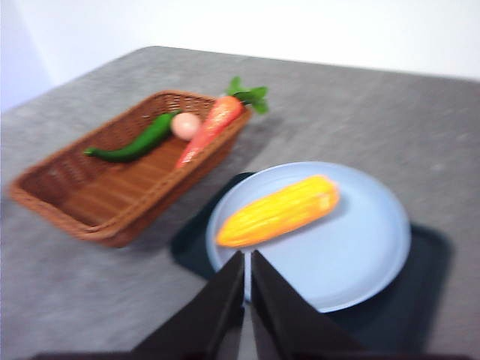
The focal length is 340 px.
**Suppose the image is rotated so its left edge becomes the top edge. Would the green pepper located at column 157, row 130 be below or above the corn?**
above

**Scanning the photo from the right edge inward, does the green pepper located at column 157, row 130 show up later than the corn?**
yes

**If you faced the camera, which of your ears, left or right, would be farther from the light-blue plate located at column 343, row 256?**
right

